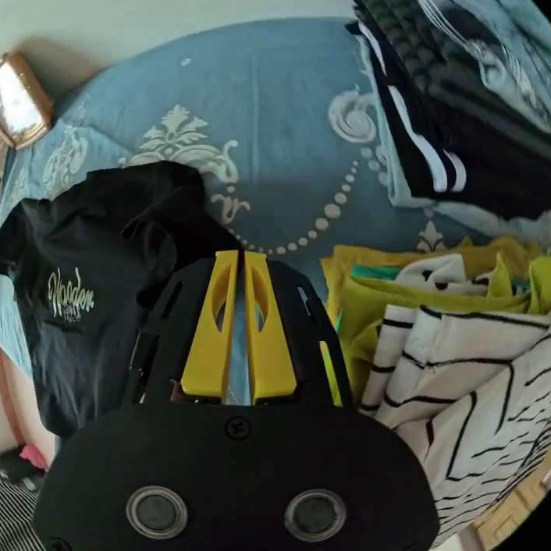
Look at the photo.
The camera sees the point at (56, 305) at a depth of 0.367 metres.
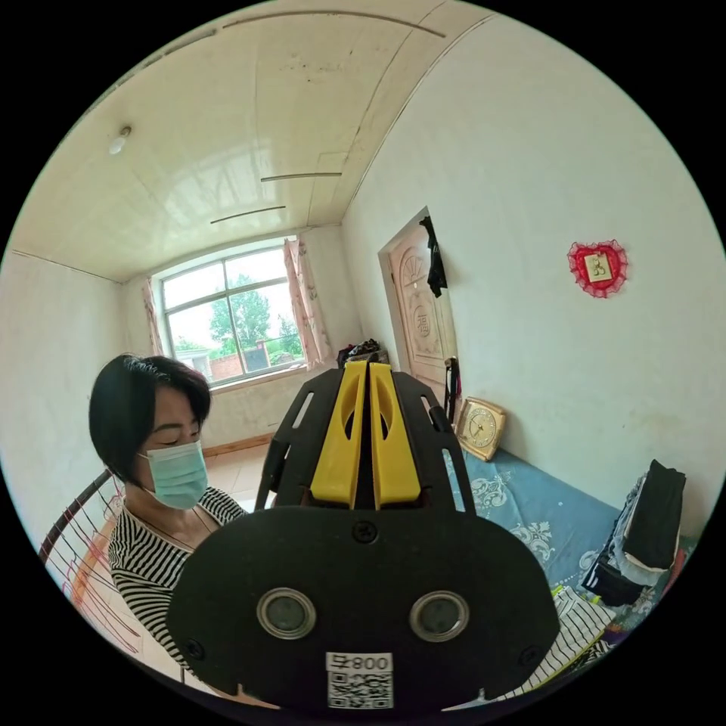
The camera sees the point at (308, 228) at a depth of 3.373 metres.
